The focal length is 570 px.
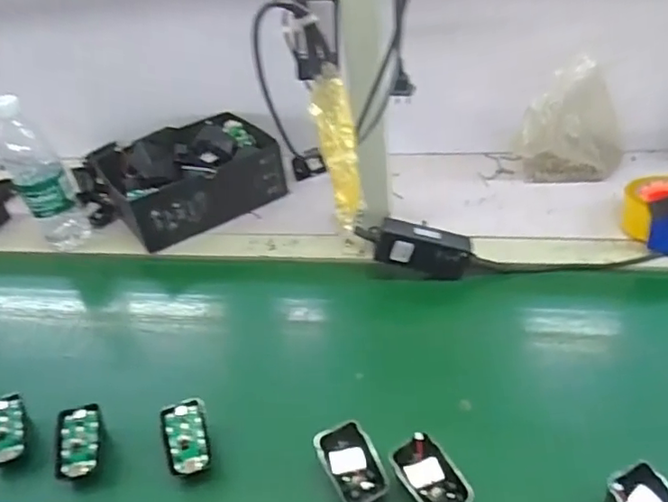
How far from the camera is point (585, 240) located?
2.358ft

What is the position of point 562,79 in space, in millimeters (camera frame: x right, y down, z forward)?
(314, -237, 789)

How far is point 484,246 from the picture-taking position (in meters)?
0.703

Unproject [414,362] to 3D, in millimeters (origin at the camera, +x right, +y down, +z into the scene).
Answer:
(107, 149, 768)

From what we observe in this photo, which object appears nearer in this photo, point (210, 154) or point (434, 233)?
point (434, 233)

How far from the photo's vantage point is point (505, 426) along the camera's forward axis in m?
0.745

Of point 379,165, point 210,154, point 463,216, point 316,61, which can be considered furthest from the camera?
point 210,154

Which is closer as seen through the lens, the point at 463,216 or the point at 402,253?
the point at 402,253

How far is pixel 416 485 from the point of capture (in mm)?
497

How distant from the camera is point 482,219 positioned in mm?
780

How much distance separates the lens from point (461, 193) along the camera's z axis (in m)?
0.860

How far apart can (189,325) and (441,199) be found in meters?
0.403

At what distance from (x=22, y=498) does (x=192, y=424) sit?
0.183 meters

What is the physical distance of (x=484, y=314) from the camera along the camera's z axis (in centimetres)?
76.6

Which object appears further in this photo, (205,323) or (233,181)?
(233,181)

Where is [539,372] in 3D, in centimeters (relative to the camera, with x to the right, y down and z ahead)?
(26.7, 15.8, 74.5)

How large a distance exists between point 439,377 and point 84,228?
57.3 centimetres

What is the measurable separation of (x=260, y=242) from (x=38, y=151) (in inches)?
13.33

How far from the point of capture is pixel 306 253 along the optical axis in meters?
0.784

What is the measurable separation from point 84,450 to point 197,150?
1.582 ft

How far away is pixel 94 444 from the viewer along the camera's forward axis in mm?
564

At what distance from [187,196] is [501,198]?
17.72 inches

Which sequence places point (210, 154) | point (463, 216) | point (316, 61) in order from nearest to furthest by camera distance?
point (316, 61), point (463, 216), point (210, 154)
